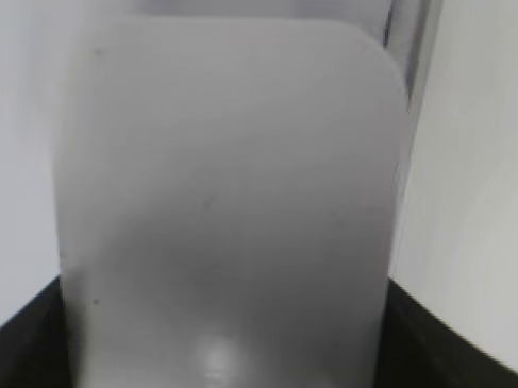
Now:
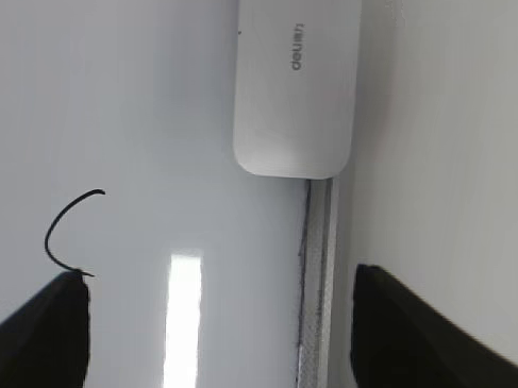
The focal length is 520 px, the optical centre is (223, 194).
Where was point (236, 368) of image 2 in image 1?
out of view
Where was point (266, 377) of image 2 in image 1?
out of view
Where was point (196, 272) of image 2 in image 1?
out of view
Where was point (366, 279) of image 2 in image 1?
on the gripper
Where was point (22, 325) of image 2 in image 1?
on the gripper
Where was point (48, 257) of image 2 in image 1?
out of view
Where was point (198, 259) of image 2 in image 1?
out of view
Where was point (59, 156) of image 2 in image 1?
out of view
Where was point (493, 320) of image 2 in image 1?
out of view
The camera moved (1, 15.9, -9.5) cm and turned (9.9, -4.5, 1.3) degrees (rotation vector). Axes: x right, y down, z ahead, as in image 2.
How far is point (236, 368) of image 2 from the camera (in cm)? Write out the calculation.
Match in image 1: out of view, so can't triangulate
Depth: about 32.4 cm
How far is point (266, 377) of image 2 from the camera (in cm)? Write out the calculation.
Match in image 1: out of view, so can't triangulate
Depth: about 32.5 cm
